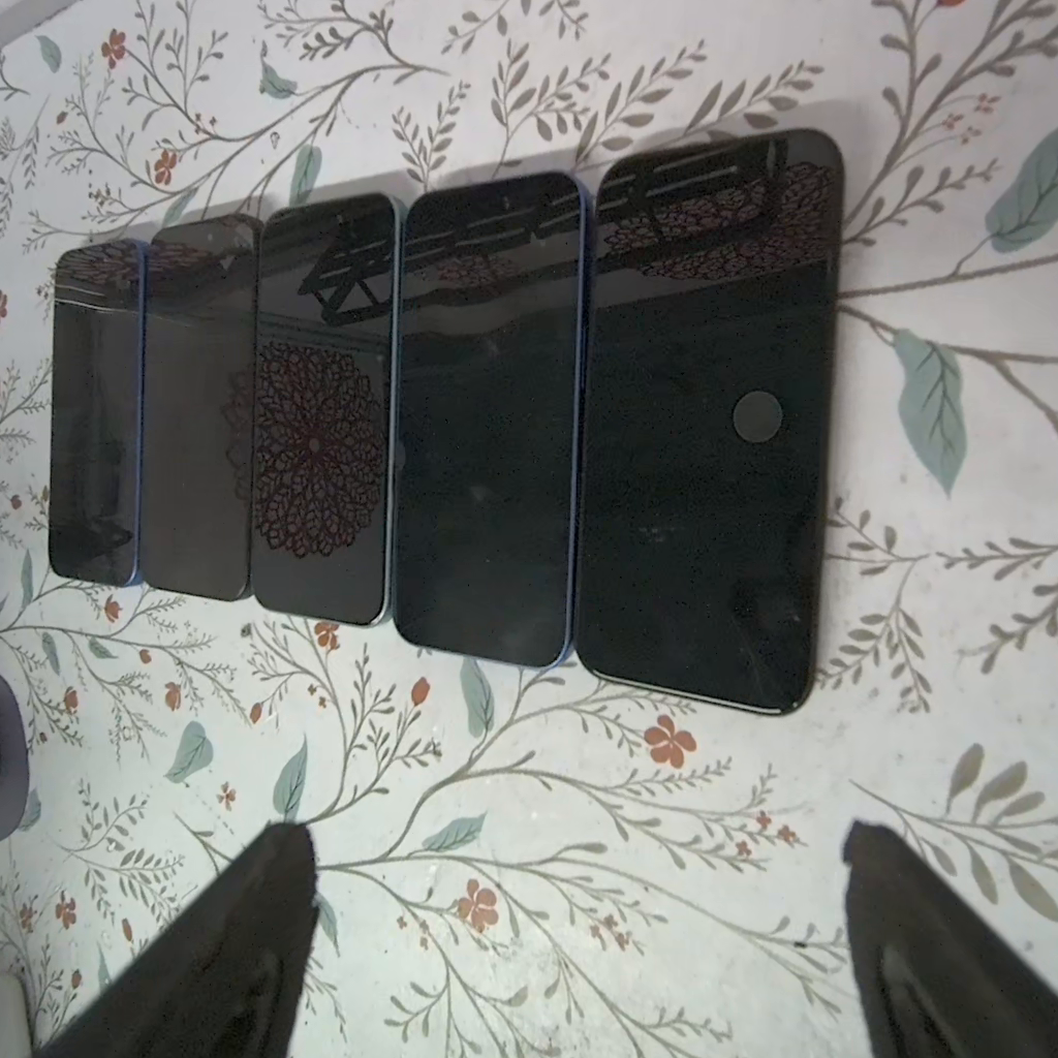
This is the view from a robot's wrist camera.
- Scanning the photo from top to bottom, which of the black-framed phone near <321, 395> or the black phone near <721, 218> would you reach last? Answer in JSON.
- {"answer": "the black-framed phone"}
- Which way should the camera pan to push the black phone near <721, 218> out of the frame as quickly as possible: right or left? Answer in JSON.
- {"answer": "left"}
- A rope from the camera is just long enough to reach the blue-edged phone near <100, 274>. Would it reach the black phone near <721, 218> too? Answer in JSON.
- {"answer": "yes"}
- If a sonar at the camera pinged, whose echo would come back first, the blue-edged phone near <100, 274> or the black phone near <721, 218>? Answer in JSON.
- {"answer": "the black phone"}
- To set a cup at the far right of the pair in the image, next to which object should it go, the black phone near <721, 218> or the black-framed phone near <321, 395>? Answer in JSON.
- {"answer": "the black phone"}
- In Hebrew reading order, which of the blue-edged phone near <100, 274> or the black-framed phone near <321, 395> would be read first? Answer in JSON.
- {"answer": "the black-framed phone"}
